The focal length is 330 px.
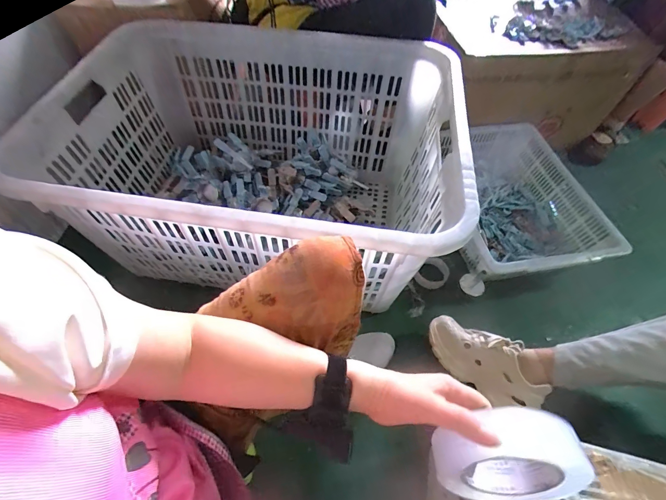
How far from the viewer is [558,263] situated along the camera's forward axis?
82.2 centimetres

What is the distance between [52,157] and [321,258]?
689 mm

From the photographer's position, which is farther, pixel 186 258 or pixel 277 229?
pixel 186 258

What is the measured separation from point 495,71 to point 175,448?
111.1 centimetres

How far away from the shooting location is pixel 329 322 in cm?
39.1

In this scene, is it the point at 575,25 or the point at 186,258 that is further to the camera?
the point at 575,25

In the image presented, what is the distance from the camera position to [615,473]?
433 mm

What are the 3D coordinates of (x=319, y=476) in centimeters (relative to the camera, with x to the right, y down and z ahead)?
(-3.1, 48.0, 68.9)

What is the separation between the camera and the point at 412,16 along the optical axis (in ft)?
2.370

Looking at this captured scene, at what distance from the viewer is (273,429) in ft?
2.310

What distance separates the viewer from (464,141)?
0.598m

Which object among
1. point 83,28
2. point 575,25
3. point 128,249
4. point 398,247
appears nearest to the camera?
point 398,247

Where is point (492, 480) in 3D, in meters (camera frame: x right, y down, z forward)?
(0.158, 0.232, 0.338)

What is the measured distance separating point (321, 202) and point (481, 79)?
22.41 inches

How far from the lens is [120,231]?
2.039ft

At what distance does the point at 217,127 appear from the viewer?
40.06 inches

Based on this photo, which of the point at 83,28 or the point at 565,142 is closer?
the point at 83,28

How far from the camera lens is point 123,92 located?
83.4cm

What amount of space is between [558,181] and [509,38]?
43.8cm

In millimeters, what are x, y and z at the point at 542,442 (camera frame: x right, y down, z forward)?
(166, 154, 272)

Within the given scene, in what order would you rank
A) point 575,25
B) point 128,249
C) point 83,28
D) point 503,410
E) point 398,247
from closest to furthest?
point 503,410 → point 398,247 → point 128,249 → point 83,28 → point 575,25

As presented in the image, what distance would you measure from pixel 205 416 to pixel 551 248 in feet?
3.215

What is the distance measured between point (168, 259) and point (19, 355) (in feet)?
1.986
